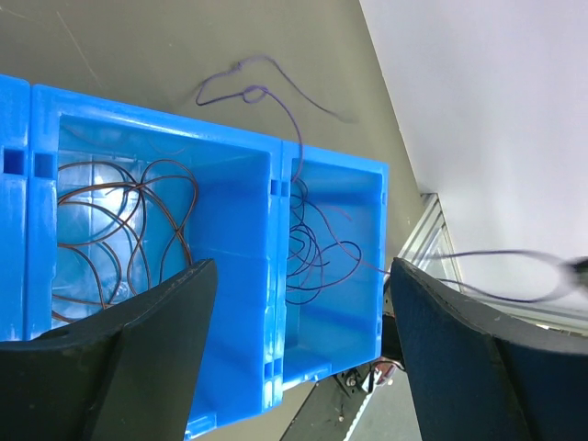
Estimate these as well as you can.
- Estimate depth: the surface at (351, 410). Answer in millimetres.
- 534 mm or so.
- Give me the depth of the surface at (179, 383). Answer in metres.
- About 0.106 m.
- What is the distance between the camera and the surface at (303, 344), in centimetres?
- 43.3 cm or so.
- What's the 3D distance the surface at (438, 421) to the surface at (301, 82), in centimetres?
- approx 41.0 cm
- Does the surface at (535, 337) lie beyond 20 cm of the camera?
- No
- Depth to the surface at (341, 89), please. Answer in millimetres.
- It's roughly 493 mm from the lens.
